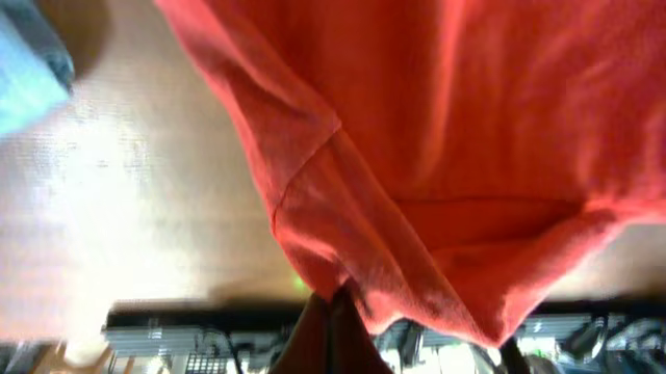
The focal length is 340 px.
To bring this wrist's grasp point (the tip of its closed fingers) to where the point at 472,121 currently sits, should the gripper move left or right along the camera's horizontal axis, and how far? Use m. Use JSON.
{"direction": "right", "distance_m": 0.087}

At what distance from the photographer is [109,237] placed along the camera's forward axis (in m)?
0.276

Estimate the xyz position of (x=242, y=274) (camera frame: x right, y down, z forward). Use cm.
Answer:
(-8.8, 8.4, 32.4)

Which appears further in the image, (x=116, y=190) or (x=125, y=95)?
(x=116, y=190)

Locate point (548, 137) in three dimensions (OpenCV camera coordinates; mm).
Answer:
(139, -32, 217)

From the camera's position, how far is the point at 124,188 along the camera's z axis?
0.245 m

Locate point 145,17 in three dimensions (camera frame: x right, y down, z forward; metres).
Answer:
(-0.098, -0.089, 0.174)

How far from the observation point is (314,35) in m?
0.176

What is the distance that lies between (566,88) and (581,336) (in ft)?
1.216

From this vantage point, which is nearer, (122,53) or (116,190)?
(122,53)

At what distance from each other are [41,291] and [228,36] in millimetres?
325

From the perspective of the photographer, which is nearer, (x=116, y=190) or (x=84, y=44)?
(x=84, y=44)

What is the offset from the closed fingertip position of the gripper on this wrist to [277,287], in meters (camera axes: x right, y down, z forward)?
(-0.057, 0.067, 0.246)

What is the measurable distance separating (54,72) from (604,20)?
0.288 metres

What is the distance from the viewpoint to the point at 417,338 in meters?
0.384

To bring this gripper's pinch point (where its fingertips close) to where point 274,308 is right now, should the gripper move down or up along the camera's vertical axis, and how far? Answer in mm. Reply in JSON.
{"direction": "down", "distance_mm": 97}

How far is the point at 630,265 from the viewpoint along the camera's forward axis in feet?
1.208

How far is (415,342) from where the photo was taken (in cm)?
38.7

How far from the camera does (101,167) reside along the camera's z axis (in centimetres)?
23.2

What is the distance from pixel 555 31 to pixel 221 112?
0.199 meters

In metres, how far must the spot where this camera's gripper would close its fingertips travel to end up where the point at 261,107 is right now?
0.108

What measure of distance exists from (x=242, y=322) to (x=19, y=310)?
0.219 m

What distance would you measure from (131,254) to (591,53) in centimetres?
36.6

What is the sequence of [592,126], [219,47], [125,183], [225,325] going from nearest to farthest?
[219,47]
[592,126]
[125,183]
[225,325]

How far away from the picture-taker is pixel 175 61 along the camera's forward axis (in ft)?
0.622

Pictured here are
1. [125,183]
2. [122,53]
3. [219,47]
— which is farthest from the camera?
[125,183]

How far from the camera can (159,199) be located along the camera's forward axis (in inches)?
10.03
